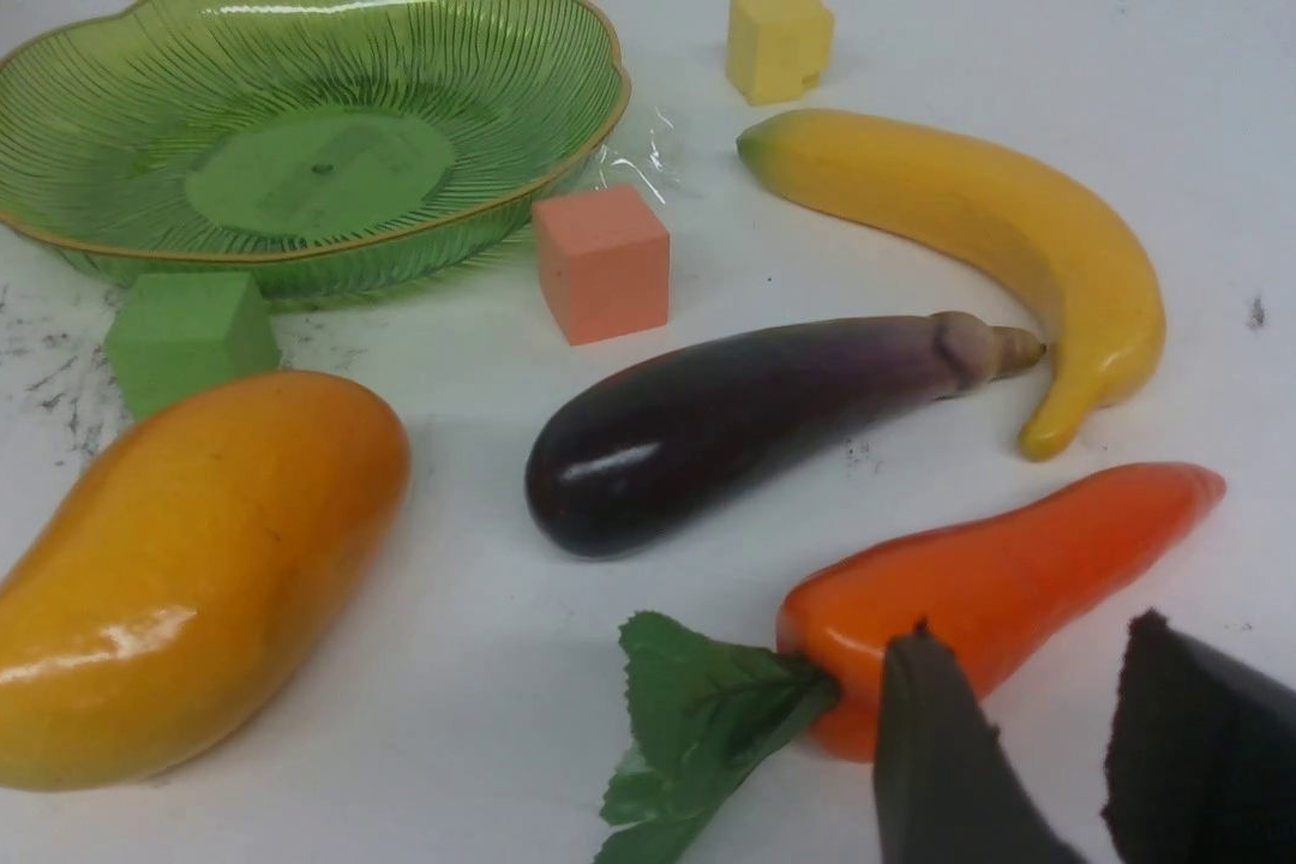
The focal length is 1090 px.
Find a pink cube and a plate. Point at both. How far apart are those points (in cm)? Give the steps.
Pink cube: at (603, 235), depth ≈ 33.5 cm
Plate: at (315, 142), depth ≈ 46.1 cm
Gap in the image plane ≈ 13.8 cm
Depth gap = 46.1 - 33.5 = 12.6 cm
Distance = √(gap in the image plane² + depth gap²) = √(13.8² + 12.6²) = 18.7 cm
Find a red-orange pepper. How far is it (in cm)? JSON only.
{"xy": [997, 577], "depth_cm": 23.8}
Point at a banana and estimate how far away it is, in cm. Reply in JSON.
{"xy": [895, 175], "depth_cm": 37.6}
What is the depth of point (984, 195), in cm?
35.7
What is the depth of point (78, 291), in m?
0.388
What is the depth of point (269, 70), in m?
0.483
